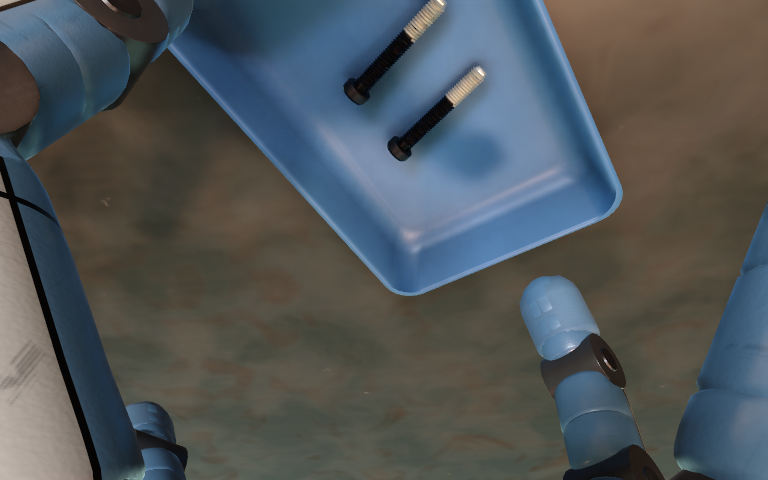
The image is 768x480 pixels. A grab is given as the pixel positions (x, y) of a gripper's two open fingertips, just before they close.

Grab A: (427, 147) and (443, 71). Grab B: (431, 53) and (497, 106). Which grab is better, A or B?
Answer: B

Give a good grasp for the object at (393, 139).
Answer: [[407, 85], [463, 130]]

